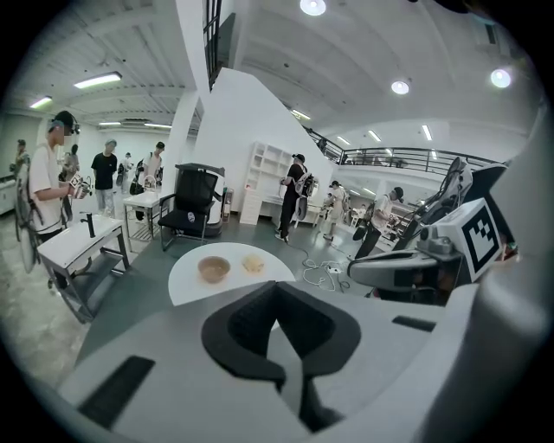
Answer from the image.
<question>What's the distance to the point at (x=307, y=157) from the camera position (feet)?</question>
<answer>around 11.7 feet</answer>
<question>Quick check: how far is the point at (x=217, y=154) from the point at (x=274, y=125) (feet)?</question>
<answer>around 5.3 feet</answer>
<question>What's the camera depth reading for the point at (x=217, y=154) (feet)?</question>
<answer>around 8.9 feet</answer>
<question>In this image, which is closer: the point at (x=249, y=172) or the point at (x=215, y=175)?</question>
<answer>the point at (x=215, y=175)</answer>
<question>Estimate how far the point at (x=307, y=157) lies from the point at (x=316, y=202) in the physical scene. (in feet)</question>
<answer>around 4.8 feet</answer>
